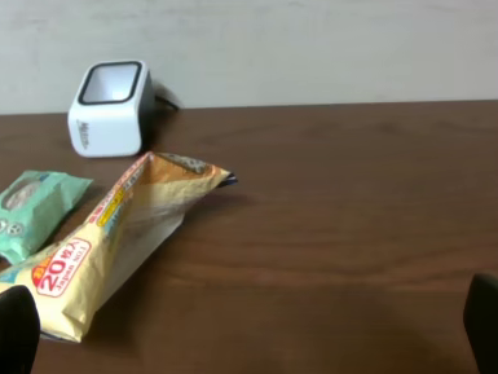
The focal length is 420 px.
If the yellow snack bag located at x=73, y=275 gets towed away from the middle of the image, which side goes first, right or left?
Left
Which answer, right or left, is the mistaken side of the gripper where the teal packet located at x=12, y=227 sits in the camera view?
Right
